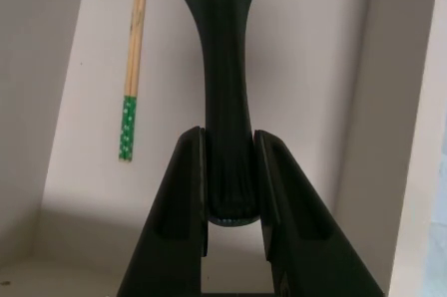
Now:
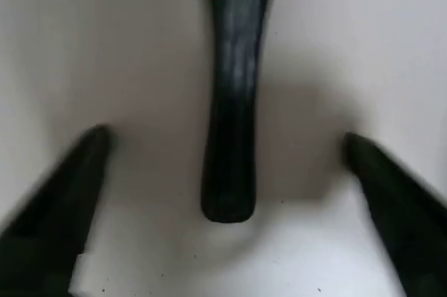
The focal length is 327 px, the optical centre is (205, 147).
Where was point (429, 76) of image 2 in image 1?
[315, 99]
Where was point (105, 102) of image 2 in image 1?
[196, 95]
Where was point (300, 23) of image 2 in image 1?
[267, 76]
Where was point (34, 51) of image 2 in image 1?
[175, 76]
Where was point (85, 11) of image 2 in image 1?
[194, 65]
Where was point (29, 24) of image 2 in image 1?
[175, 67]
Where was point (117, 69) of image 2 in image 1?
[202, 85]
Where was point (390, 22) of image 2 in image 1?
[299, 79]
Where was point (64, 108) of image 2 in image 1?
[181, 95]
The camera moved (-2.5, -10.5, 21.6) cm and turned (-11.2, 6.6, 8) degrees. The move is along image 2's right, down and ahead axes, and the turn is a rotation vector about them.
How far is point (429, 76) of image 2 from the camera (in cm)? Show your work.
In image 1: (315, 99)
Lens distortion: small
Corrected for the turn = (315, 99) rotated by (11.2, -6.6, -8) degrees = (267, 21)
Parallax in x = 267 − 429 = -162 px
Pixels from centre = 267 − 205 = 62 px
Depth = (focal length × move right − pixels from centre × move ahead) / parallax = (327 × (-2.5) − 62 × 21.6) / (-162) = (-817.5 − 1339.2) / (-162) = -2156.7 / (-162) = 13.3 cm
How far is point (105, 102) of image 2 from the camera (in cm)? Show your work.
In image 1: (196, 95)
Lens distortion: small
Corrected for the turn = (196, 95) rotated by (11.2, -6.6, -8) degrees = (144, 30)
Parallax in y = 30 − 102 = -72 px
Pixels from centre = 30 − 147 = -117 px
Depth = (focal length × move down − pixels from centre × move ahead) / parallax = (327 × (-10.5) − (-117) × 21.6) / (-72) = (-3433.5 − (-2527.2)) / (-72) = -906.3 / (-72) = 12.6 cm
